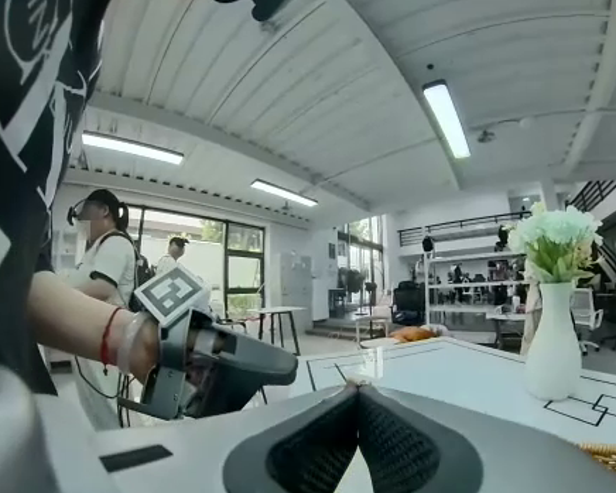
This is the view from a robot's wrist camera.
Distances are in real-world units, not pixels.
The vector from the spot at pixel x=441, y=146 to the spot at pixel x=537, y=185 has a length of seven feet.
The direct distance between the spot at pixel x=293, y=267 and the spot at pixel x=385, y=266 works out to seven feet.
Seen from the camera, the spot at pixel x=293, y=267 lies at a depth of sixteen feet.
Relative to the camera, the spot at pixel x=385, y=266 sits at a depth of sixteen feet.
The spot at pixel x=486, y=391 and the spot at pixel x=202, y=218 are seventeen feet apart.
